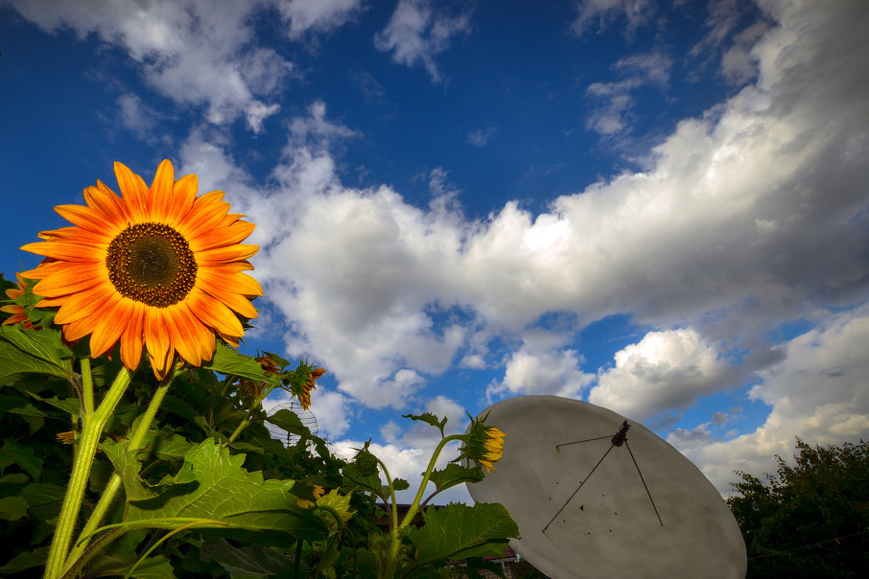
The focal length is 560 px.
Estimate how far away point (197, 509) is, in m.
0.43
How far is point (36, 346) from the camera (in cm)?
46.2
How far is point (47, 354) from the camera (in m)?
0.47
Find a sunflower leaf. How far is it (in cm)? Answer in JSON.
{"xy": [214, 497], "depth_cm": 42.3}
